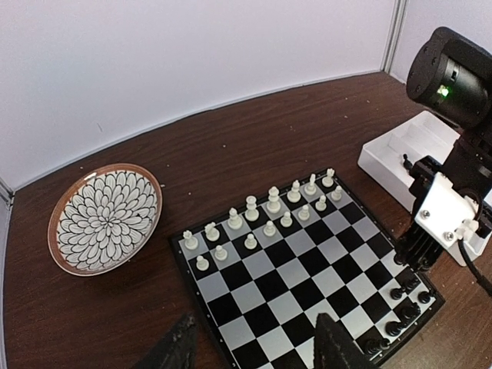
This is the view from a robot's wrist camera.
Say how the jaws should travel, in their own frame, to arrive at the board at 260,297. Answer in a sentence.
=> The hand-frame displacement from the fingertips to the board at 260,297 is 0.2 inches to the right, 5.8 inches down and 5.9 inches forward.
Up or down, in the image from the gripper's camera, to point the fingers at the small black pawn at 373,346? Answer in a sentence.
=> To face the small black pawn at 373,346 head-on, the arm should shift in its camera frame down.
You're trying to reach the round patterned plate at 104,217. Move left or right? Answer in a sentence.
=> Aligning the TCP with the round patterned plate at 104,217 requires a shift to the left.
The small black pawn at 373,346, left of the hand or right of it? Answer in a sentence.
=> Horizontally, the small black pawn at 373,346 is offset from the gripper to the right.
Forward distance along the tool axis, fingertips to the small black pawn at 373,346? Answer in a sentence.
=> Measured along the approach axis, the fingertips are short of the small black pawn at 373,346 by 3.3 inches.
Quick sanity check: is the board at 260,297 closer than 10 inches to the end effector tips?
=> yes
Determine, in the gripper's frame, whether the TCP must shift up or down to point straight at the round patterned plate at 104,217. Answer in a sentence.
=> In the gripper's frame, the vertical direction toward the round patterned plate at 104,217 is down.
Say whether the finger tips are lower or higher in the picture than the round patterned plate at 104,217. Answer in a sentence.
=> In the picture, the finger tips appear lower than the round patterned plate at 104,217.
